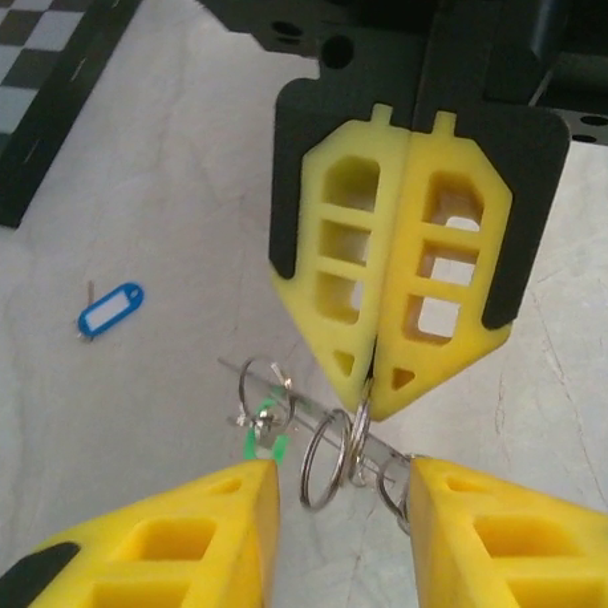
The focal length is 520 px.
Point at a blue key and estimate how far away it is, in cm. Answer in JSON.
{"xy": [109, 309], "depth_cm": 34.8}
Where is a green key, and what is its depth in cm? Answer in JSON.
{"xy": [263, 424], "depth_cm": 29.5}
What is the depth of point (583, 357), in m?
0.28
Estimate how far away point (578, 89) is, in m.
0.11
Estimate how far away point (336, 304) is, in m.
0.11
